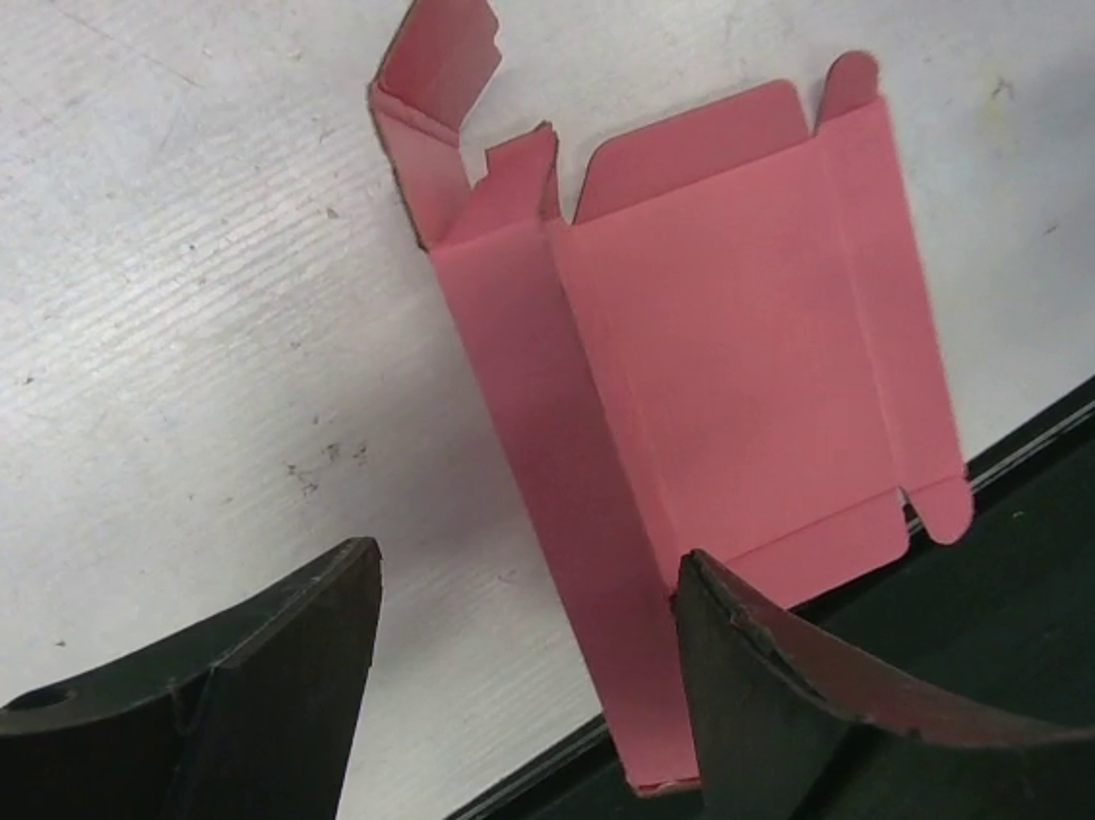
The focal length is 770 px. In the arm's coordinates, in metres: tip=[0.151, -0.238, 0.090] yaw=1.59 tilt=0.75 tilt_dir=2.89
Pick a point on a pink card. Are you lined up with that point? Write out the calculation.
Pink card: pixel (706, 363)
Where the gripper would land if lowered straight down: (471, 487)
Error right in the picture ≈ 0.073 m
Error up in the picture ≈ 0.036 m
Picture right, in the arm's axes = (cos(yaw), sin(yaw)) = (cos(1.59), sin(1.59)) = (-0.019, 1.000)
Picture up, in the arm's axes = (-sin(yaw), cos(yaw)) = (-1.000, -0.019)
Move = error right × picture right + error up × picture up = 0.073 × (-0.019, 1.000) + 0.036 × (-1.000, -0.019) = (-0.037, 0.072) m
Target = tip + move = (0.151, -0.238) + (-0.037, 0.072) = (0.114, -0.166) m
Distance to move = √((-0.037)² + 0.072²) = 0.081 m
Lined up (within 0.02 m)? 0.081 ≥ 0.02, so no
